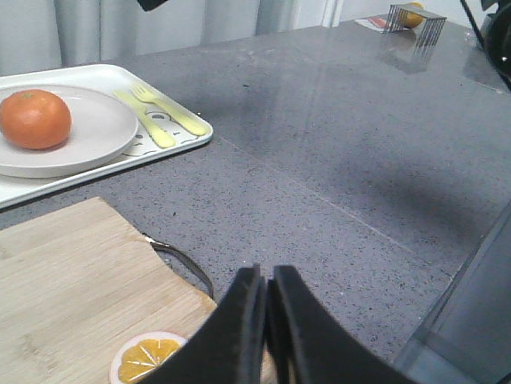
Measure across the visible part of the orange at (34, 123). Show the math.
Actual size ≈ 6.5 cm
Edges: (34, 89), (34, 149)
Apparent size = 149 - 89 = 60 px
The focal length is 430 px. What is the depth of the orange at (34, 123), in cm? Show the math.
Distance = focal length × actual size / apparent size = 430 × 6.5 / 60 = 46.6 cm
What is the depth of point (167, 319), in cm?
32.3
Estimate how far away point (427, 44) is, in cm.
121.1
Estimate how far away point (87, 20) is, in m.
0.69
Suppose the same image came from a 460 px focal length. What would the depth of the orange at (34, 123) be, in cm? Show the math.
Distance = focal length × actual size / apparent size = 460 × 6.5 / 60 = 49.8 cm
